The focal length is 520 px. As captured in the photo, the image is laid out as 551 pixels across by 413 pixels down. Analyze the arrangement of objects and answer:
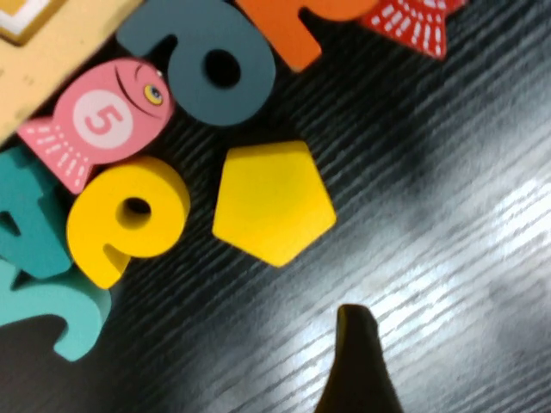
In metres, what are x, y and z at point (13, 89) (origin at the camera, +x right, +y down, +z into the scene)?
(-0.070, -0.032, 0.140)

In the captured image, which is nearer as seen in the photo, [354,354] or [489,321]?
[354,354]

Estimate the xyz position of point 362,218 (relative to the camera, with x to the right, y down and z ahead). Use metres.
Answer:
(0.026, 0.002, 0.162)

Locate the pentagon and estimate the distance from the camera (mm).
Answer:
(274, 202), 149 mm

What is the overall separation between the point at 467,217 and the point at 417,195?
0.017 meters

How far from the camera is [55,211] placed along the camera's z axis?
15.5 centimetres

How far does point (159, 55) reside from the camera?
0.450 feet

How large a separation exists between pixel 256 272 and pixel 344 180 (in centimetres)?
4.1

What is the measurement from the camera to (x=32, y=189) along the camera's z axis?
14.6cm

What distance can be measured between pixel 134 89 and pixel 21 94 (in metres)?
0.032

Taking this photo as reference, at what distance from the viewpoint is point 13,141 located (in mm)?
148

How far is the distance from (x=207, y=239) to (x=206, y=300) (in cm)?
2.1

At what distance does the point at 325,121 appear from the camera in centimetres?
15.3

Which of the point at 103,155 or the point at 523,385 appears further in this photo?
the point at 523,385

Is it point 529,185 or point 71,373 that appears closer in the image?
point 529,185

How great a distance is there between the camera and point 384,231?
16.4 cm

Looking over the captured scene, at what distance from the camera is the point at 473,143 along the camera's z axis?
15.4 cm

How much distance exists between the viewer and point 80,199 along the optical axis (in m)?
0.148
